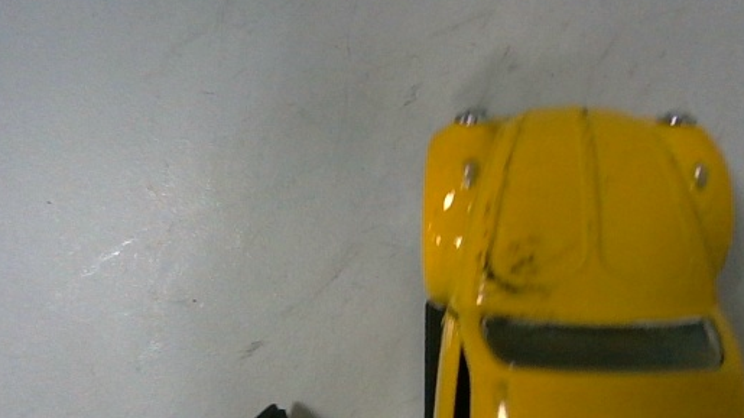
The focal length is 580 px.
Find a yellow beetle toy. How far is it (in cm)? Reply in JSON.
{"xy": [591, 368], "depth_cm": 7.0}
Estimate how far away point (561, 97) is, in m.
0.100
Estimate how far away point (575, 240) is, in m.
0.075
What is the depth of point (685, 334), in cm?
7.5
